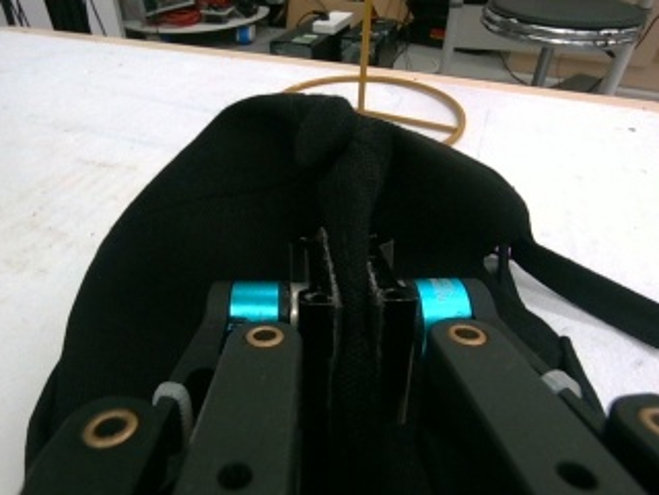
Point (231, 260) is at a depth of 4.8 inches.
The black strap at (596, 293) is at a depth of 7.9 inches.
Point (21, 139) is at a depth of 12.6 inches.
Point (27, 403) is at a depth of 6.1 inches.
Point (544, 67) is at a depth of 43.5 inches.
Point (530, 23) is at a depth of 37.2 inches.
